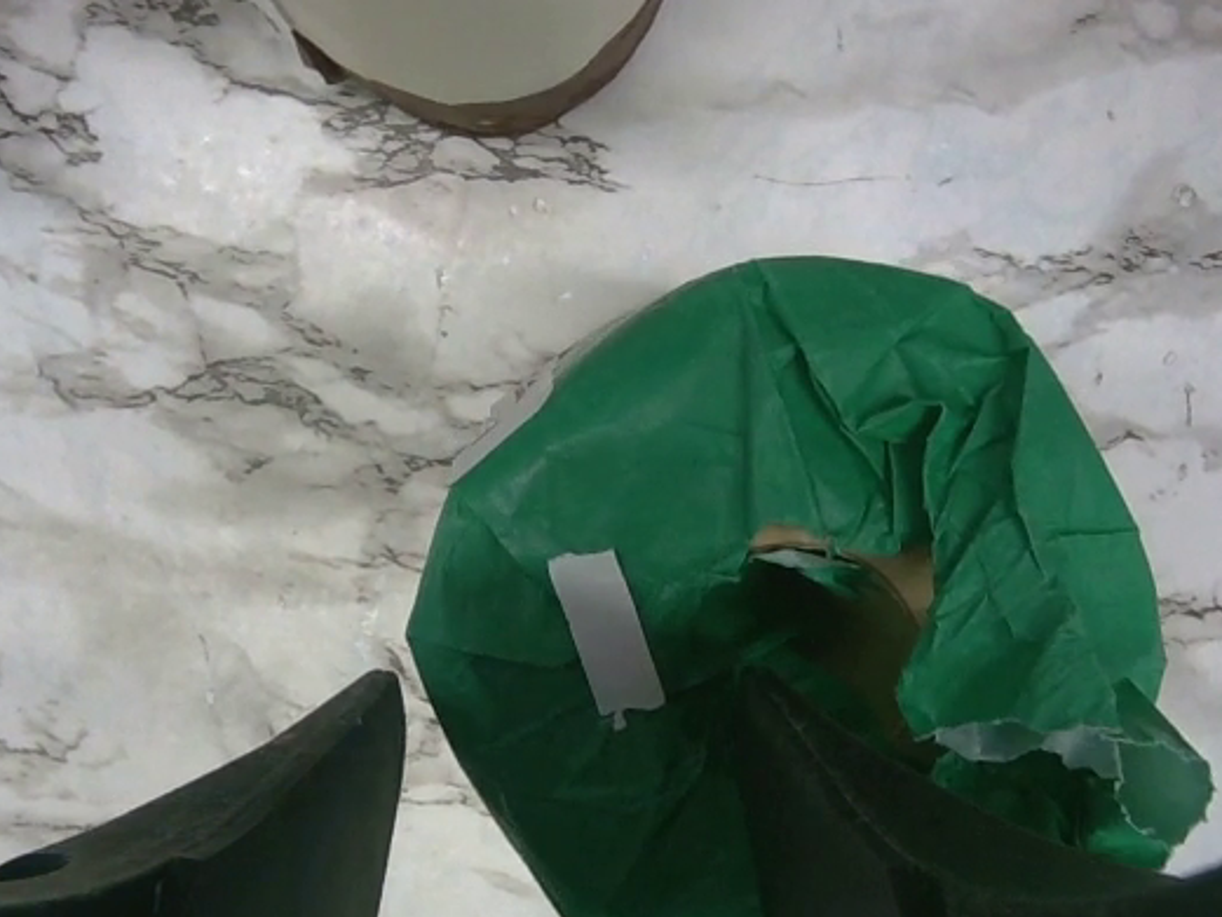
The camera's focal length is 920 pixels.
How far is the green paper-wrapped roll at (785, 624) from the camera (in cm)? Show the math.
Actual size ≈ 9.5 cm
Edge pixels: (453, 748), (1121, 500)
Size in the image = √((1121 − 453)² + (748 − 500)²) = 713 px
Distance = focal length × actual size / size in the image = 920 × 9.5 / 713 = 12.3 cm
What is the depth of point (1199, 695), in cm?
26.3
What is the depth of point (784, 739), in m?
0.110
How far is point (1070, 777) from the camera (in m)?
0.120
